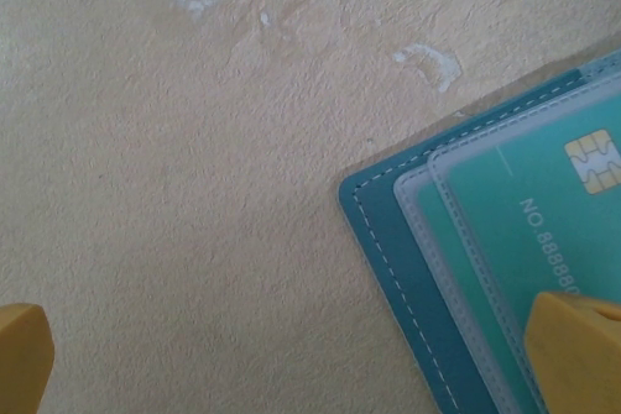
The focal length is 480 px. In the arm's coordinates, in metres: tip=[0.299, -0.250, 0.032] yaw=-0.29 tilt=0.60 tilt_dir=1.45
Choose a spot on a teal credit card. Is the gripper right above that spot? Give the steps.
Teal credit card: at (561, 195)
Going straight down, the gripper lands at: (291, 302)
Error right in the picture ~ 0.056 m
Error up in the picture ~ 0.024 m
Picture right, in the arm's axes = (cos(yaw), sin(yaw)) = (cos(-0.29), sin(-0.29)) = (0.958, -0.286)
Picture up, in the arm's axes = (-sin(yaw), cos(yaw)) = (0.286, 0.958)
Move = error right * picture right + error up * picture up = 0.056 * (0.958, -0.286) + 0.024 * (0.286, 0.958) = (0.061, 0.007) m
Target = tip + move = (0.299, -0.250) + (0.061, 0.007) = (0.360, -0.243) m
Distance to move = sqrt(0.061**2 + 0.007**2) = 0.061 m
Lined up (within 0.02 m)? 0.061 >= 0.02, so no
